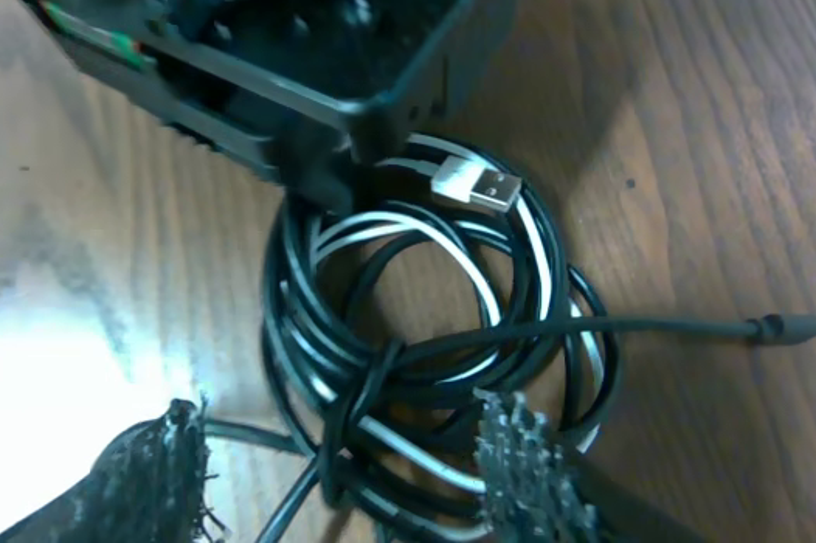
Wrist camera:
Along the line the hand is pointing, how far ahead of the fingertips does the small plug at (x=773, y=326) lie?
~7.5 centimeters
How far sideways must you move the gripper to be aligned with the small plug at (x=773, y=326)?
14.9 centimeters right
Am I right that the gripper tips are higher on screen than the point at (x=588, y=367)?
no
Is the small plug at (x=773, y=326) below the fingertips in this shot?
no
